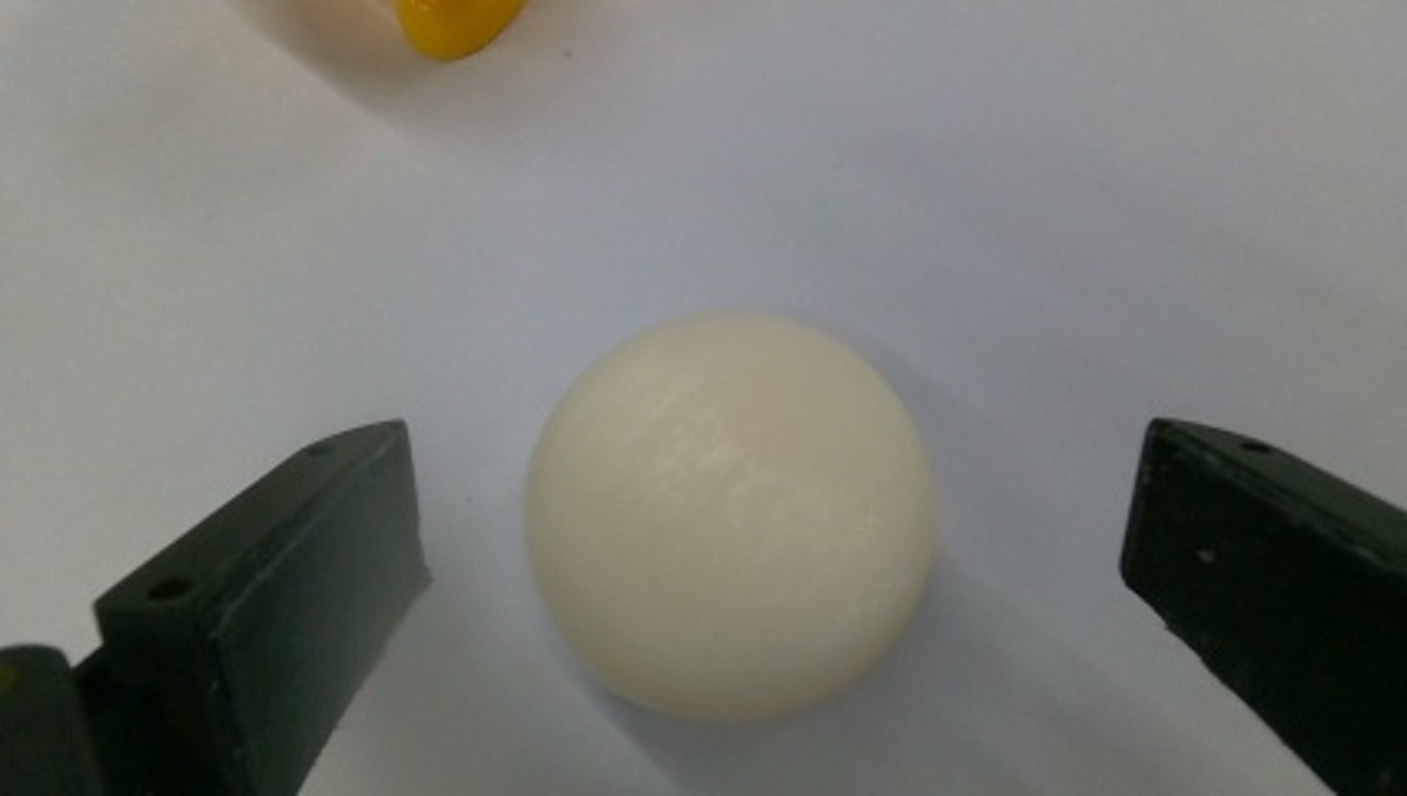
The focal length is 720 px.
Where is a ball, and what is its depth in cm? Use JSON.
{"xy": [731, 515], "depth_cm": 10.5}
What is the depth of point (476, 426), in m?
0.156
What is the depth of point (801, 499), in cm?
10.6
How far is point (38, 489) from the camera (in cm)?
15.8
